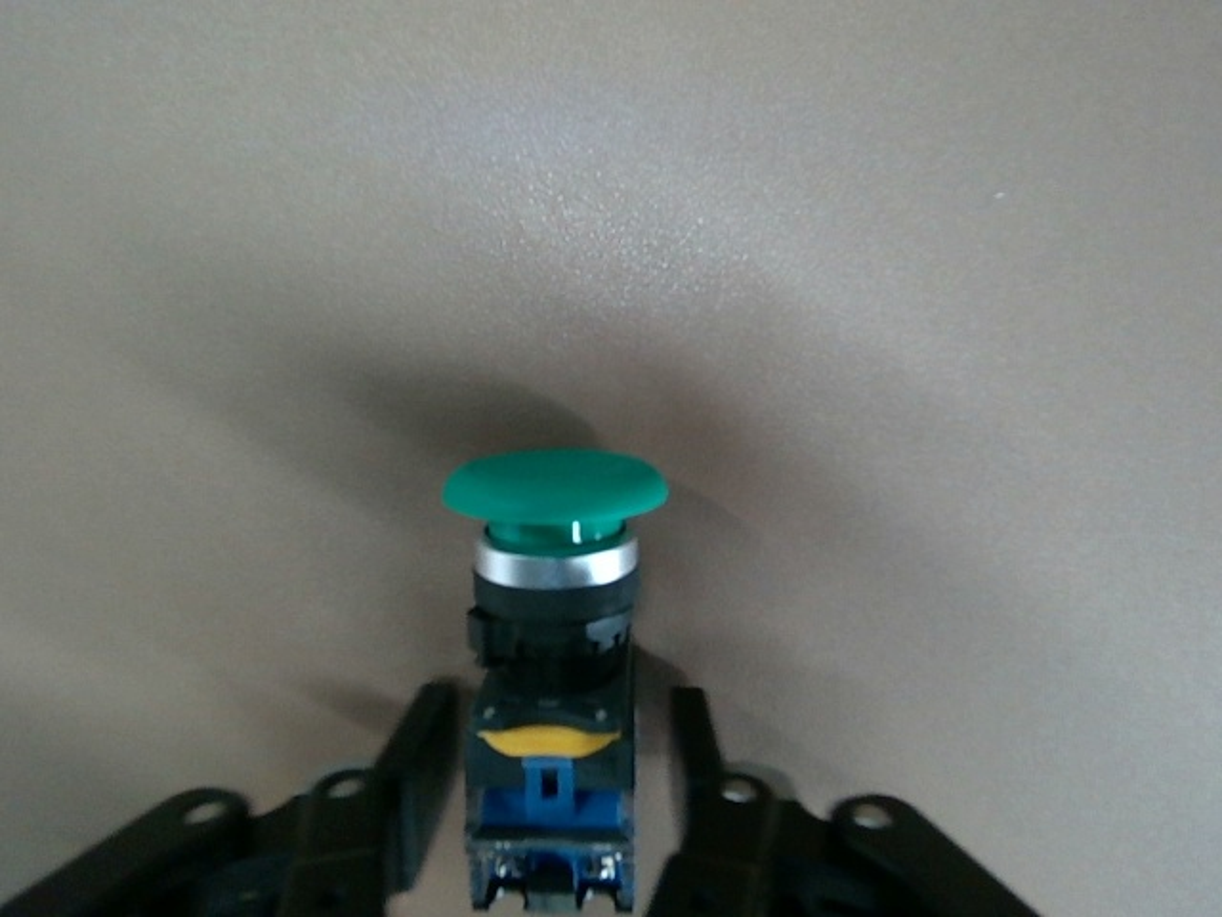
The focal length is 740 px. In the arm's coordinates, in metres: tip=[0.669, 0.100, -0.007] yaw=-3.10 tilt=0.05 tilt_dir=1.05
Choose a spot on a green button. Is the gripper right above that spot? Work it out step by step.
Green button: at (554, 490)
Spot straight below the gripper: (567, 730)
Offset right in the image: about 0.001 m
Offset up in the image: about 0.060 m
Image right, in the arm's axes = (cos(yaw), sin(yaw)) = (cos(-3.10), sin(-3.10)) = (-0.999, -0.042)
Image up, in the arm's axes = (-sin(yaw), cos(yaw)) = (0.042, -0.999)
Move = offset right * image right + offset up * image up = 0.001 * (-0.999, -0.042) + 0.060 * (0.042, -0.999) = (0.002, -0.060) m
Goal = tip + move = (0.669, 0.100) + (0.002, -0.060) = (0.671, 0.040) m
Length of the move = sqrt(0.002^2 + (-0.060)^2) = 0.060 m
Lined up (within 0.02 m)? 0.060 >= 0.02, so no
